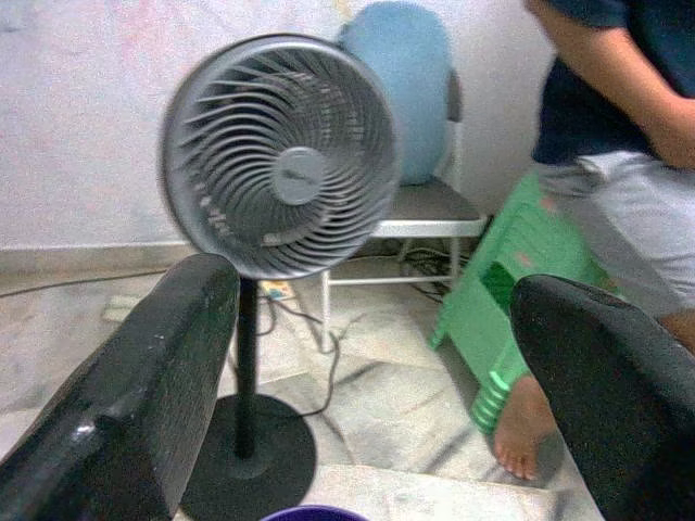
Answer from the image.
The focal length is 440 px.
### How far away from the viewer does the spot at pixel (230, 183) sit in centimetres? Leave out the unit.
45.7

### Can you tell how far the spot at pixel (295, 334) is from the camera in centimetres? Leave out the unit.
118.7

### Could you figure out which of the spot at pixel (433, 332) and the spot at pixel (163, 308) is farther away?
spot at pixel (433, 332)

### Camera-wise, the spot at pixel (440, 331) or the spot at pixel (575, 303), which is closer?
spot at pixel (575, 303)

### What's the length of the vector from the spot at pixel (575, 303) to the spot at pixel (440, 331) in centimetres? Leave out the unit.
115.8

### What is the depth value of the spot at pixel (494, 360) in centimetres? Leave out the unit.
102.2

